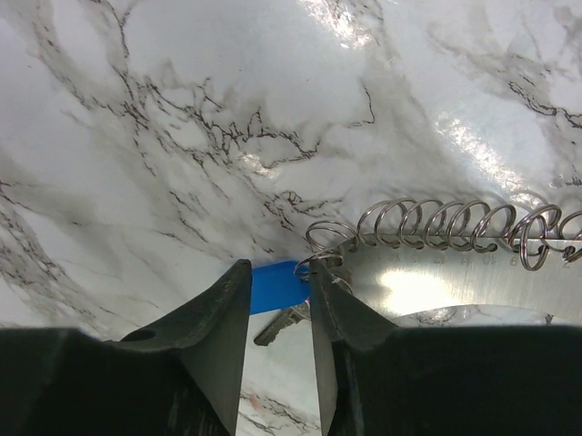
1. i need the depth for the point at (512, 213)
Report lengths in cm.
Close to 14.7 cm.
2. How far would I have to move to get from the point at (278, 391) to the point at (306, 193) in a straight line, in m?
0.121 m
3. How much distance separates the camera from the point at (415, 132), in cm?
Somewhere near 14.2 cm.
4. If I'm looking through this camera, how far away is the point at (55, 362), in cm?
Roughly 3.2 cm.
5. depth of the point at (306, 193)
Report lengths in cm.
Close to 15.9 cm.
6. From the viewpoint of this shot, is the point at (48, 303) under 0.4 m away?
yes
